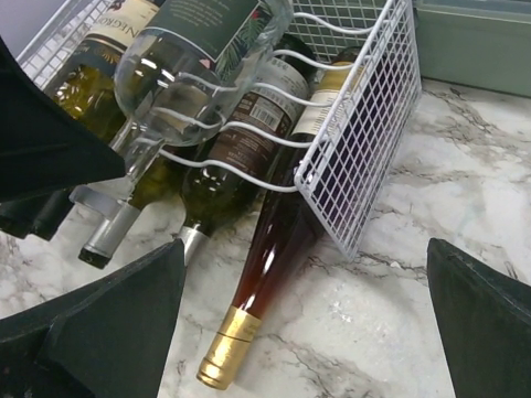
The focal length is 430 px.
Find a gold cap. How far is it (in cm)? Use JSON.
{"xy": [221, 364], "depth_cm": 34.0}
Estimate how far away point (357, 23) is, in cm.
40.2
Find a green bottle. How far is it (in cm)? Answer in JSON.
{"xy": [215, 196], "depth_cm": 39.6}
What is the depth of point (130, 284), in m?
0.108
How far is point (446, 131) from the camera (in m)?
0.437
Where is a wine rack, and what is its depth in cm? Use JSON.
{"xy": [343, 8], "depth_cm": 39.4}
